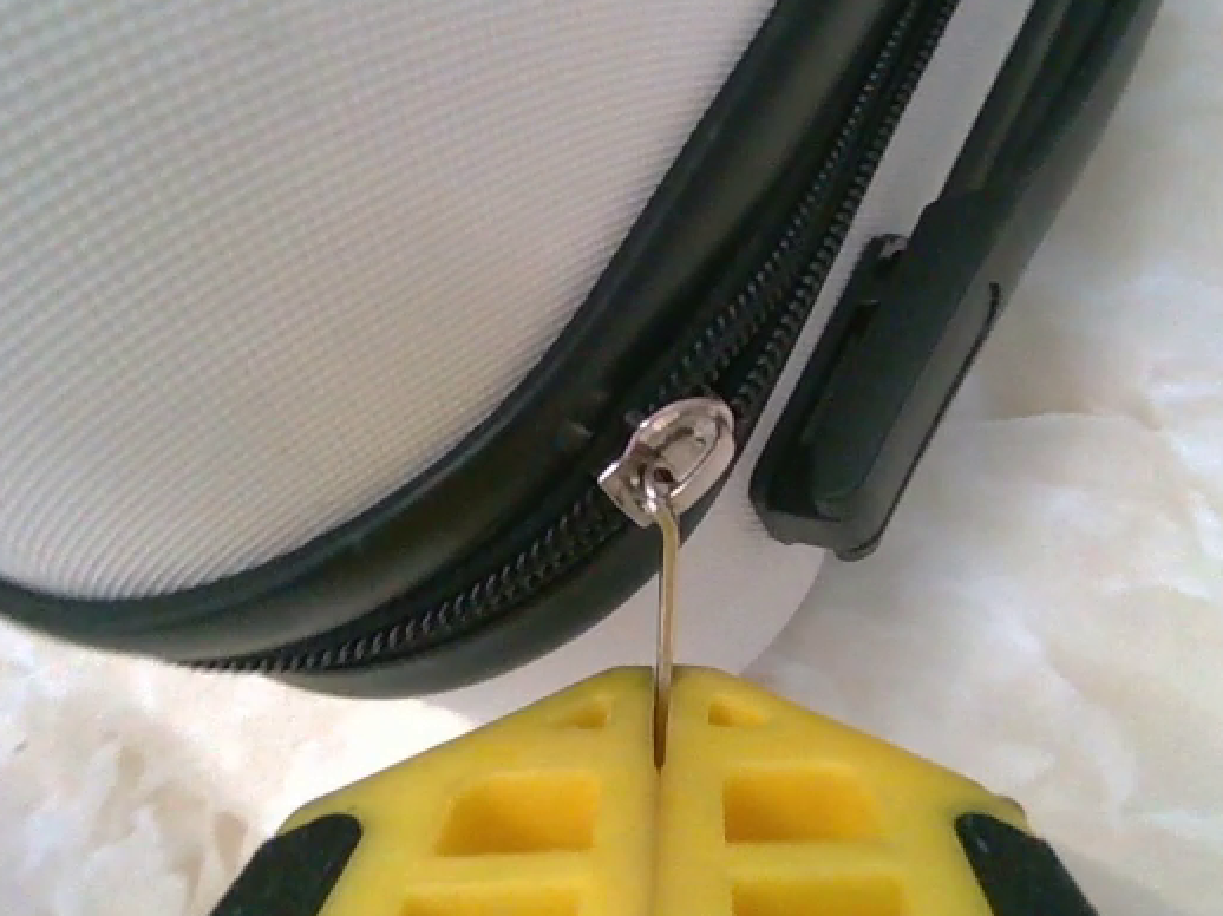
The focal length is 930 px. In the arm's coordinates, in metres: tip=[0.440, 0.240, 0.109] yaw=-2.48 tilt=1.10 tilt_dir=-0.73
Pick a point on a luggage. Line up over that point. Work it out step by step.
Luggage: at (400, 173)
Going straight down, the gripper lands at: (813, 849)
Offset right in the image ~ -0.004 m
Offset up in the image ~ 0.029 m
Image right, in the arm's axes = (cos(yaw), sin(yaw)) = (cos(-2.48), sin(-2.48)) = (-0.789, -0.614)
Image up, in the arm's axes = (-sin(yaw), cos(yaw)) = (0.614, -0.789)
Move = offset right * image right + offset up * image up = -0.004 * (-0.789, -0.614) + 0.029 * (0.614, -0.789) = (0.021, -0.020) m
Goal = tip + move = (0.440, 0.240) + (0.021, -0.020) = (0.461, 0.220) m
Length of the move = sqrt(0.021**2 + (-0.020)**2) = 0.029 m
Lined up to begin with (within 0.02 m)? 0.029 >= 0.02, so no
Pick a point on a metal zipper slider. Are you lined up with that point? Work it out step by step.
Metal zipper slider: at (678, 452)
Going straight down, the gripper lands at: (813, 849)
Offset right in the image ~ 0.007 m, ignoring height (the point only appears left of the landing spot because of the viewpoint)
Offset up in the image ~ 0.022 m
Image right, in the arm's axes = (cos(yaw), sin(yaw)) = (cos(-2.48), sin(-2.48)) = (-0.789, -0.614)
Image up, in the arm's axes = (-sin(yaw), cos(yaw)) = (0.614, -0.789)
Move = offset right * image right + offset up * image up = 0.007 * (-0.789, -0.614) + 0.022 * (0.614, -0.789) = (0.008, -0.022) m
Goal = tip + move = (0.440, 0.240) + (0.008, -0.022) = (0.448, 0.218) m
Length of the move = sqrt(0.008**2 + (-0.022)**2) = 0.023 m
Lined up (within 0.02 m)? 0.023 >= 0.02, so no
